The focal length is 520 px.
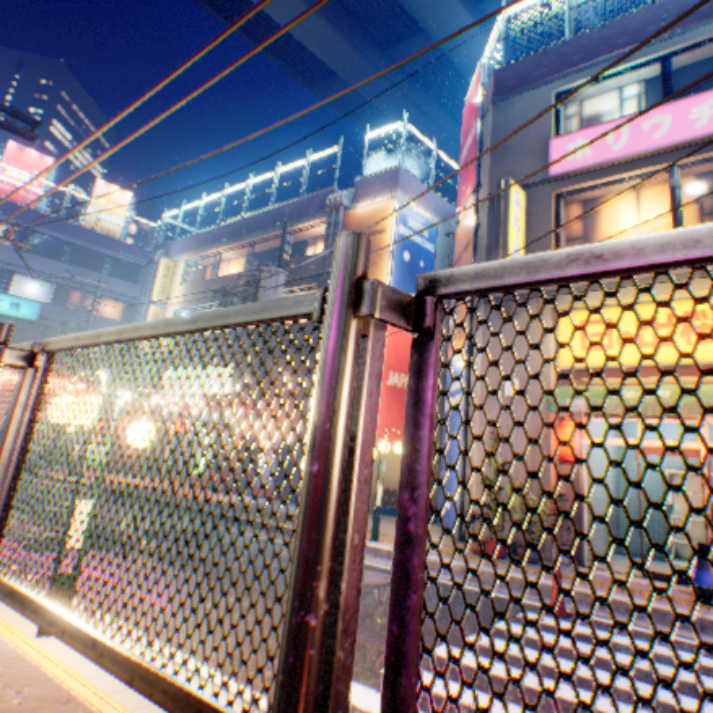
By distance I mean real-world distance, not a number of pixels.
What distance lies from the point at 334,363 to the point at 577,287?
11.4 meters

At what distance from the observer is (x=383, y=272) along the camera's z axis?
19.0 metres

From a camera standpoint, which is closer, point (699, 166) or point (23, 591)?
point (23, 591)

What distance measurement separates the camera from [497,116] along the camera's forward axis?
13.7 m

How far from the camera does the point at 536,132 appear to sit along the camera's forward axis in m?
12.7

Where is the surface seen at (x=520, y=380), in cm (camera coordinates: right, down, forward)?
(385, 49, 1184)

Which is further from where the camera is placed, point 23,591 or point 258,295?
point 258,295

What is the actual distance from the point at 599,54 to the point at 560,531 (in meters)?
11.5

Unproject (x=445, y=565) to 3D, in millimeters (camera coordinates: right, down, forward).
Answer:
(198, 435, 1154)

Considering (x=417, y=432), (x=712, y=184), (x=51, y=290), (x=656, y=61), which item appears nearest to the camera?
(x=417, y=432)

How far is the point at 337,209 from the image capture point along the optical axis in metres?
21.4

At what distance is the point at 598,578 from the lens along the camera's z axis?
9381 mm

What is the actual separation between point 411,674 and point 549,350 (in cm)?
1121

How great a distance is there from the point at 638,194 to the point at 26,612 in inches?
503

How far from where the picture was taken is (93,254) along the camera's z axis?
40.5 m

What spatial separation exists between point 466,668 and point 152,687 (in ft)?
16.0

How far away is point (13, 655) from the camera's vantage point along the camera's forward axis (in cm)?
224

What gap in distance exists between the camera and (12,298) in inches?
1429

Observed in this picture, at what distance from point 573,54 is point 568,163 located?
3325mm

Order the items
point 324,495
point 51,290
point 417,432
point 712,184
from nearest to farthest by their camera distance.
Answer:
point 324,495
point 417,432
point 712,184
point 51,290

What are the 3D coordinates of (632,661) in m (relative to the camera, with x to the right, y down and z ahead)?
(0.46, 0.50, 0.88)

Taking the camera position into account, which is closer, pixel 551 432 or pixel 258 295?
pixel 551 432

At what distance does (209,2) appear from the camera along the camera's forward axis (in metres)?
29.3
